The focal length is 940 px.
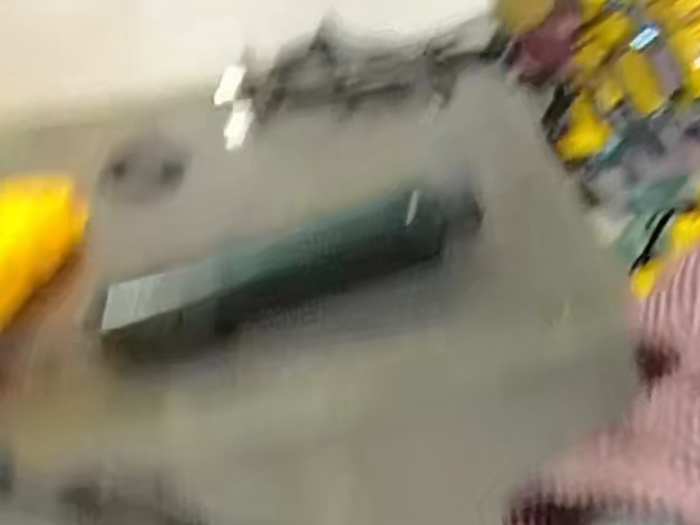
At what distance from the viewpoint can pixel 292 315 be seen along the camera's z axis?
488 mm

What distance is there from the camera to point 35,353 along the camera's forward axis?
0.46 meters

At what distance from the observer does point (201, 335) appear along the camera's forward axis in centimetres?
47.7

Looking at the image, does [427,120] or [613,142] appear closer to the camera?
[427,120]

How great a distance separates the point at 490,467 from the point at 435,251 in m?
0.15

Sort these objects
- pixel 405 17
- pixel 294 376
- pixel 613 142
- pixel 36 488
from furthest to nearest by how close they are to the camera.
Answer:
pixel 613 142 → pixel 405 17 → pixel 294 376 → pixel 36 488

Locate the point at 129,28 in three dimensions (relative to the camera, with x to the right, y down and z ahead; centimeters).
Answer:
(-17.8, -18.8, 75.8)

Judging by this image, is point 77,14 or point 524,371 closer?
point 524,371

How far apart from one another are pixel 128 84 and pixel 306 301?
38.6cm

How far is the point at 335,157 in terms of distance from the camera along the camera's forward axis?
69.0 centimetres

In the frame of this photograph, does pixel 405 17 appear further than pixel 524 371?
Yes

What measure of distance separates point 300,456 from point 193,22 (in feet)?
1.53

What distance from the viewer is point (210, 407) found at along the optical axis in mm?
446

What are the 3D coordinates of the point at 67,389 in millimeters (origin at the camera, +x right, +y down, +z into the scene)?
(-135, 60, 448)

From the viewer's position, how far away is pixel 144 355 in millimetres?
465

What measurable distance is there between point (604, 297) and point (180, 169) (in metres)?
0.31

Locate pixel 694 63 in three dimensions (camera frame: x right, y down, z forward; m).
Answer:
(0.714, -0.412, 1.954)

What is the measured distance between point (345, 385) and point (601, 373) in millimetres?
118

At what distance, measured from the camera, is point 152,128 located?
83.3 cm

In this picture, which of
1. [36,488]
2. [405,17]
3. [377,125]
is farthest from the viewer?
[405,17]

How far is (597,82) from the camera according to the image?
1.79 metres

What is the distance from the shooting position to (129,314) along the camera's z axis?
1.545 ft

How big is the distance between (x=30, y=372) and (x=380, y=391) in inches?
6.62
